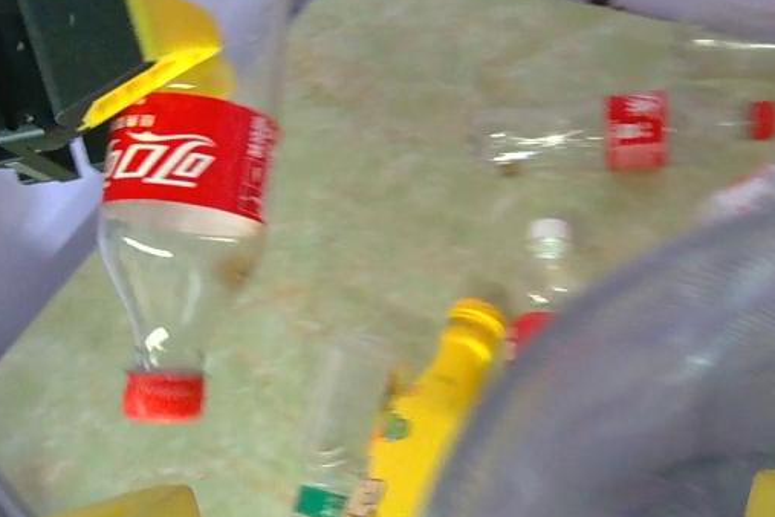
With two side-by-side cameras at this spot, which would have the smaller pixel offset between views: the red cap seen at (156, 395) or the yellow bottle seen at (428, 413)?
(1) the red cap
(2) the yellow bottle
2
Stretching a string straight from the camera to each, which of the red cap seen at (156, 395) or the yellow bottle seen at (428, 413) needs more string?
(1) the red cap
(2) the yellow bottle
2
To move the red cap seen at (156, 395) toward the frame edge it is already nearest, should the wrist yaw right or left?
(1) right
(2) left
1
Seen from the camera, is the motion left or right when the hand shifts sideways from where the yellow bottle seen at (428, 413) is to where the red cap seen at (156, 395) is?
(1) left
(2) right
1
